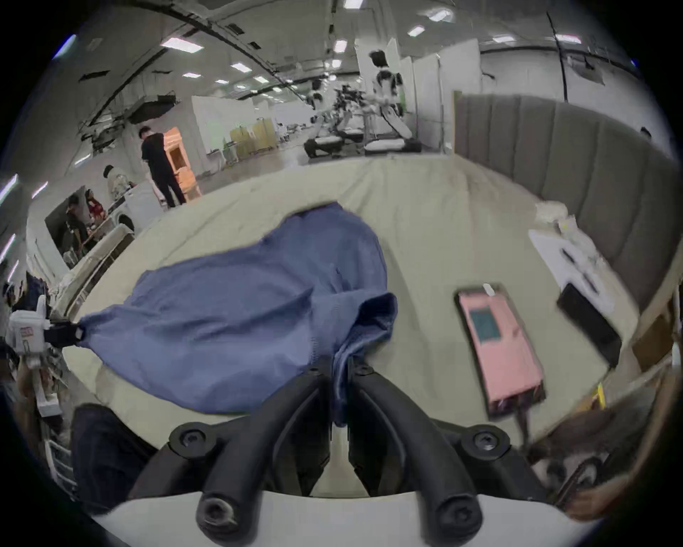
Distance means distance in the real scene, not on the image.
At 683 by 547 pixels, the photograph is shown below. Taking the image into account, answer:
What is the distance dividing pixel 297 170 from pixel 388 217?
2.361ft

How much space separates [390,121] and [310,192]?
2.183 m

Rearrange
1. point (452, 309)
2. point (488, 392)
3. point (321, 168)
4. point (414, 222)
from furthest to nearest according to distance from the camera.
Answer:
point (321, 168) → point (414, 222) → point (452, 309) → point (488, 392)

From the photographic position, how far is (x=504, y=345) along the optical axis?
0.165m

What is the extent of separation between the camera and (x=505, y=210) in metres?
0.374

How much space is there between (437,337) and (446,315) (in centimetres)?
3.4

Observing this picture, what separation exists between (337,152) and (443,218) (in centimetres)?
359.5

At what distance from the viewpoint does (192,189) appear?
459.8cm

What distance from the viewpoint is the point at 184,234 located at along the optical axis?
0.557m

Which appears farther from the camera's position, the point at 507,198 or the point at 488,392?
the point at 507,198

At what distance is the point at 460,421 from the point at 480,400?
0.030 meters

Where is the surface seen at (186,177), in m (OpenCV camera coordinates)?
(-5.620, -3.475, 5.360)

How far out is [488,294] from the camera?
219 millimetres

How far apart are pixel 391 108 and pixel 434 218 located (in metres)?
2.349

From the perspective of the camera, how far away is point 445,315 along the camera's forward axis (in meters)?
0.218

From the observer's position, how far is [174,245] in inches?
20.07

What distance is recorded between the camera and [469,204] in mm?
408

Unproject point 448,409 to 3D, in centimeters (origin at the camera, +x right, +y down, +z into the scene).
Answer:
(9.9, 12.5, 14.2)

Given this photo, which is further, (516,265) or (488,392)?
(516,265)

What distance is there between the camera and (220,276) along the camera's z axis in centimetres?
30.8

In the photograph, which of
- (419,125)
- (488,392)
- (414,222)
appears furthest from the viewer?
(419,125)

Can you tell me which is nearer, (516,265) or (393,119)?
(516,265)

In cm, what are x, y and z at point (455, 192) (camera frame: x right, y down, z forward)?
(31.0, -22.1, 46.6)
